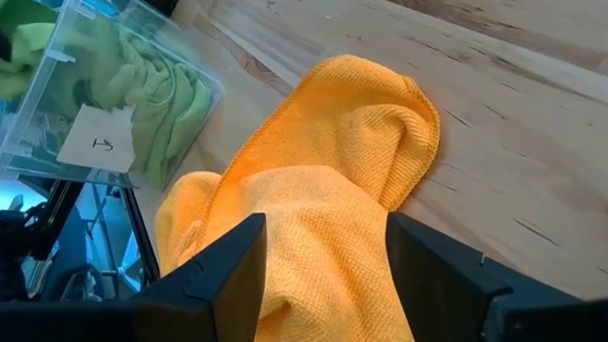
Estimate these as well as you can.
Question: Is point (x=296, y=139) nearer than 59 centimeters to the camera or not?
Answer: yes

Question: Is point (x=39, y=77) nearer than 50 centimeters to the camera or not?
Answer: yes

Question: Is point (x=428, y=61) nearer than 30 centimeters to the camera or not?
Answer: yes

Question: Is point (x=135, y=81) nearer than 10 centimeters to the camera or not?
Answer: no

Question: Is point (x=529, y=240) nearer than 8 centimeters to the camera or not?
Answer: no

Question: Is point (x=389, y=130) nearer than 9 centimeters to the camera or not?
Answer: no

